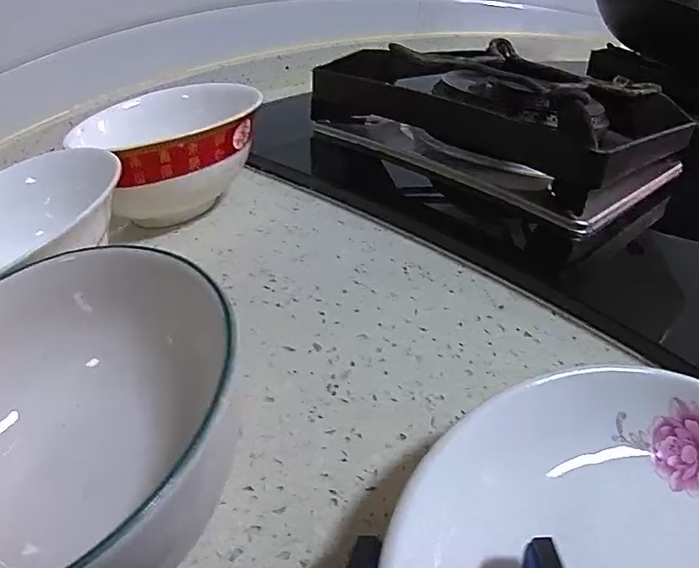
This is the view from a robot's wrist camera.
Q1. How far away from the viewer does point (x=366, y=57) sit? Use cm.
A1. Close to 33.4cm.

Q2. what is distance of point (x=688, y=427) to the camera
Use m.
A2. It's about 0.132m away.

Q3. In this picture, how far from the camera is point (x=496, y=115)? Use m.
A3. Depth: 0.252m.

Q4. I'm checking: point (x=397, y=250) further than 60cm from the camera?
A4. no

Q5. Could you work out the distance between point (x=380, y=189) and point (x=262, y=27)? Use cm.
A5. Roughly 29.4cm in a straight line.

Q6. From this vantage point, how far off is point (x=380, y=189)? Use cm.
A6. Roughly 28.8cm from the viewpoint.

